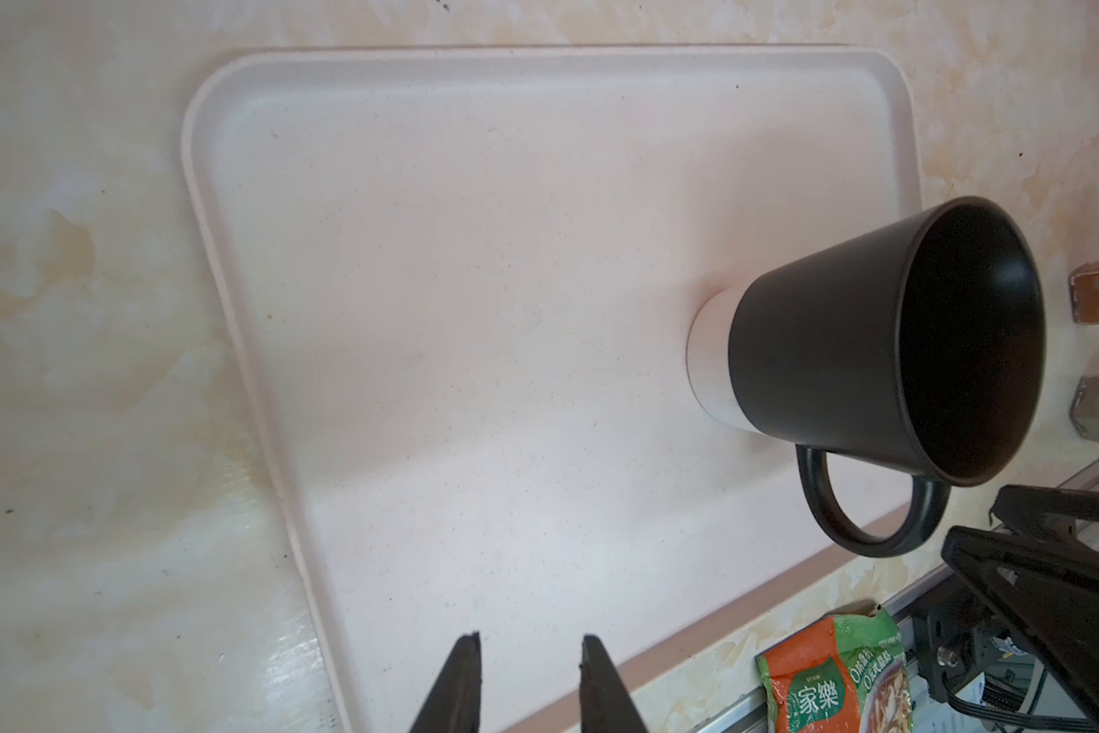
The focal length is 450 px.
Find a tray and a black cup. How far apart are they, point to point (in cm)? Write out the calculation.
Tray: pixel (478, 224), depth ≈ 19.0 cm
Black cup: pixel (874, 353), depth ≈ 13.4 cm
Difference across the image ≈ 13.6 cm
Depth difference = 19.0 - 13.4 = 5.6 cm
Total distance = sqrt(difference across the image^2 + depth difference^2) = sqrt(13.6^2 + 5.6^2) = 14.7 cm
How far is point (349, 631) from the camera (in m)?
0.18
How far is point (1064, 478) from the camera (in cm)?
38.0
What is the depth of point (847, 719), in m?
0.26
